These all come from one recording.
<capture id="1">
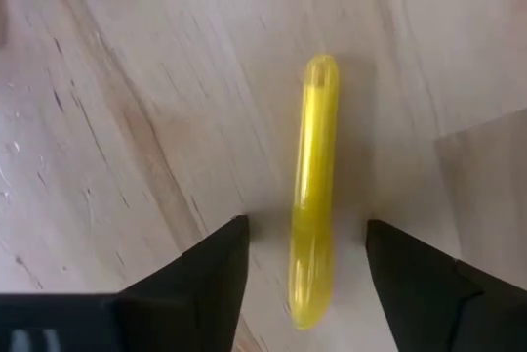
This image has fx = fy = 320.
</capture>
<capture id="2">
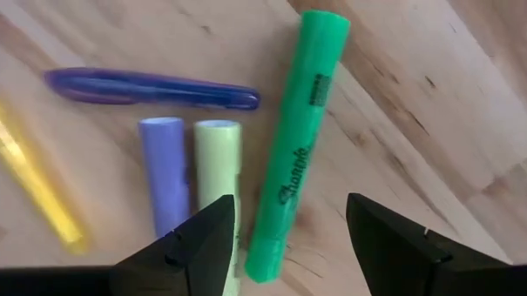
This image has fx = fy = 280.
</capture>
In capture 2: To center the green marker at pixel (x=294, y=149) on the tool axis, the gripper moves 0.1 cm right and 1.8 cm up.
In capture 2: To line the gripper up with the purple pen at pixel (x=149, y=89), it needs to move 5.9 cm left.
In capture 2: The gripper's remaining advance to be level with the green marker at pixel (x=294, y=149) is 1.2 cm.
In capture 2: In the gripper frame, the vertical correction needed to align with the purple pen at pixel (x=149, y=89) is 4.1 cm up.
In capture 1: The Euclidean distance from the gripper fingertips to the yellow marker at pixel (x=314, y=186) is 2.3 cm.
